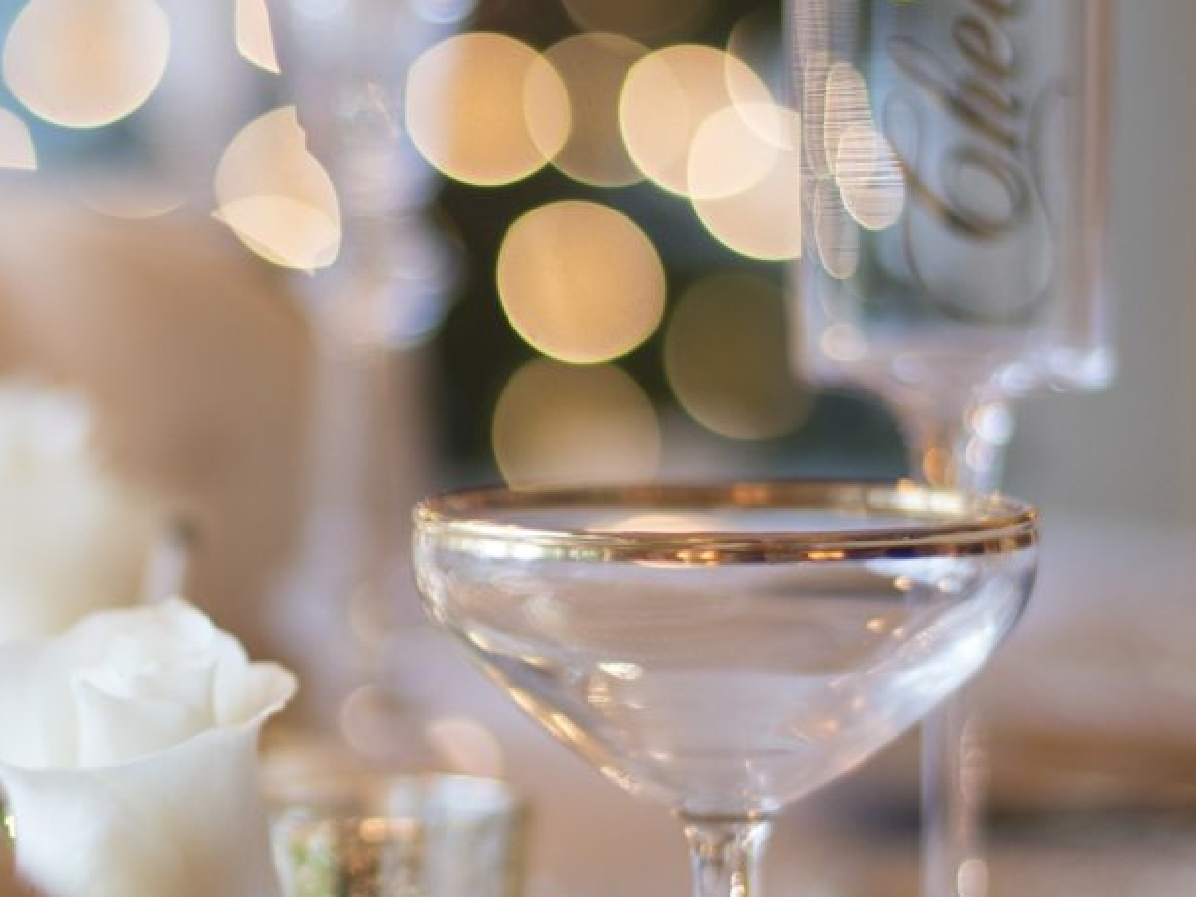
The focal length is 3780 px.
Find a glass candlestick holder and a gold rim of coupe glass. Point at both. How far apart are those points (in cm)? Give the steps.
Glass candlestick holder: pixel (362, 298), depth: about 99.2 cm
Gold rim of coupe glass: pixel (720, 545), depth: about 54.4 cm
Gap across the image: about 9.0 cm
Depth gap = 99.2 - 54.4 = 44.8 cm
Total distance = sqrt(gap across the image^2 + depth gap^2) = sqrt(9.0^2 + 44.8^2) = 45.7 cm
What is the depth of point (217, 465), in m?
1.18
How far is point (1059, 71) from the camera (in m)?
0.71
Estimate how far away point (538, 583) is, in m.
0.56
